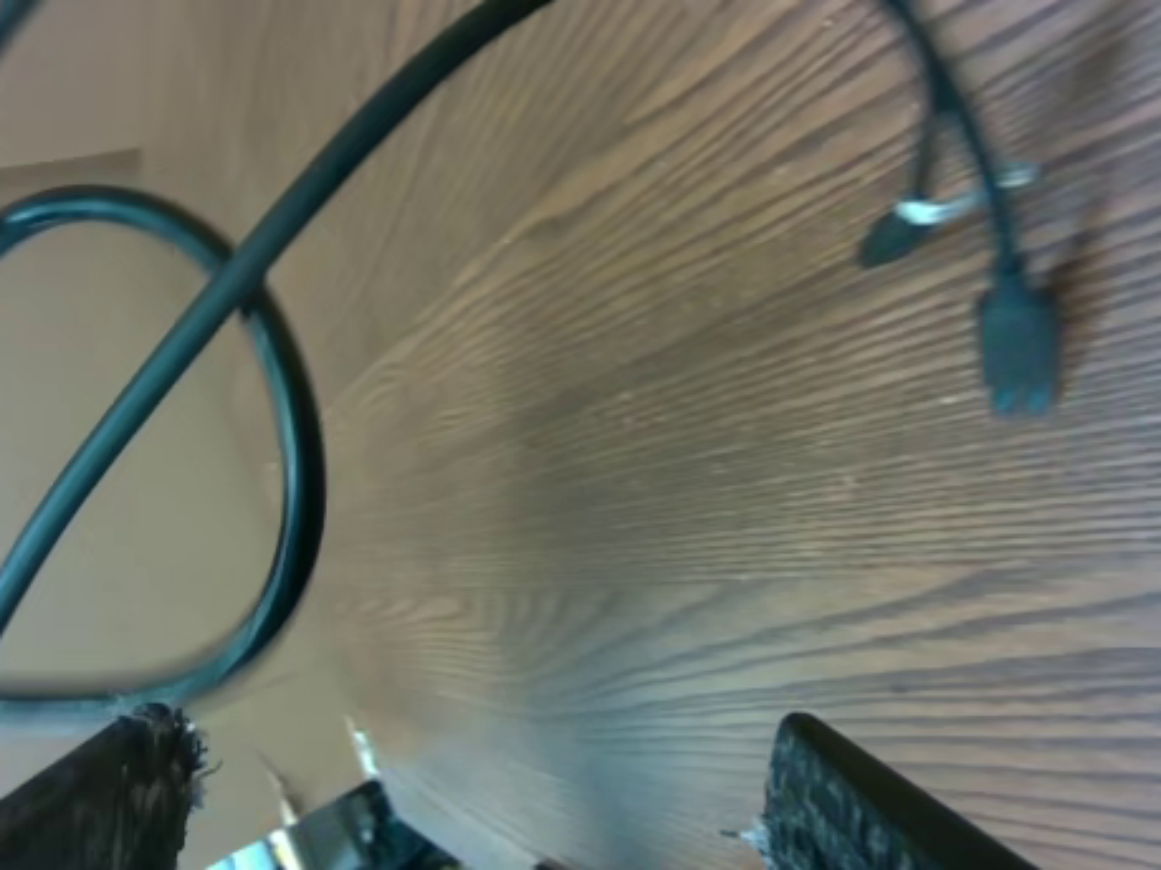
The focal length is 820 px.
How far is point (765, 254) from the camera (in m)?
0.243
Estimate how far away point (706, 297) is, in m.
0.268
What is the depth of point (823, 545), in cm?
26.2
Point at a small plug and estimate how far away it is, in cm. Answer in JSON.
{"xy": [1018, 314], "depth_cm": 18.8}
